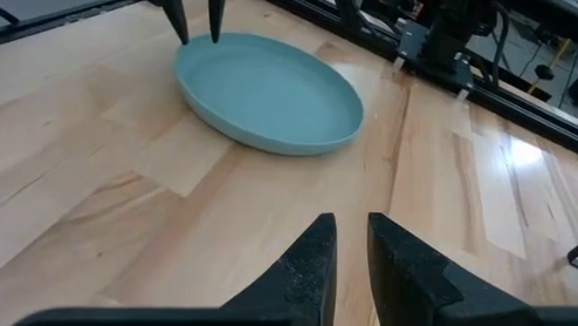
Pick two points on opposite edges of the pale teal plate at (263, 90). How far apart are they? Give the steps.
Actual span ≈ 18.0 cm
Opposite edges: (176, 64), (361, 126)
Apparent span = √((361 - 176)² + (126 - 64)²) = 195 px
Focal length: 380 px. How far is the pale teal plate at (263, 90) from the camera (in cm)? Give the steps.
Depth = focal length × actual span / apparent span = 380 × 18.0 / 195 = 35.1 cm
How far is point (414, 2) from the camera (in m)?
0.97
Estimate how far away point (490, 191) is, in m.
0.40
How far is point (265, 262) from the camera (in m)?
0.23
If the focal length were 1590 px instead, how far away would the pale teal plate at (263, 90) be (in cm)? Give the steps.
Depth = focal length × actual span / apparent span = 1590 × 18.0 / 195 = 146.8 cm
